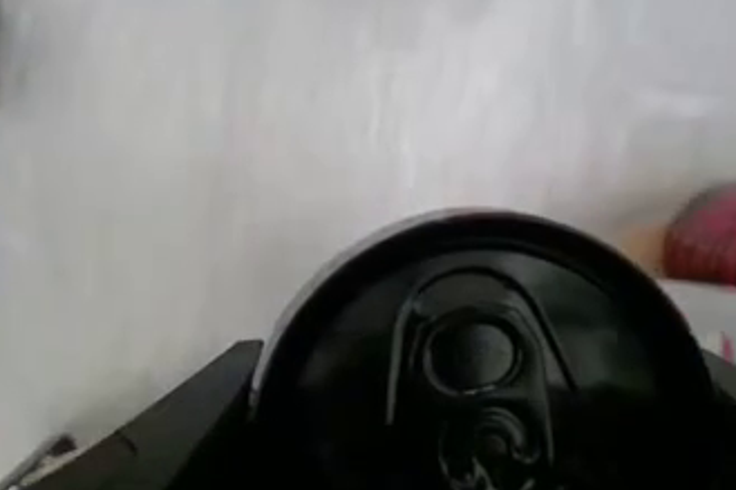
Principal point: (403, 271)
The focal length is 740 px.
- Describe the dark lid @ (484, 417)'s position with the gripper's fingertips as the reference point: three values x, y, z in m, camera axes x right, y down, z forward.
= (0.000, -0.001, -0.020)
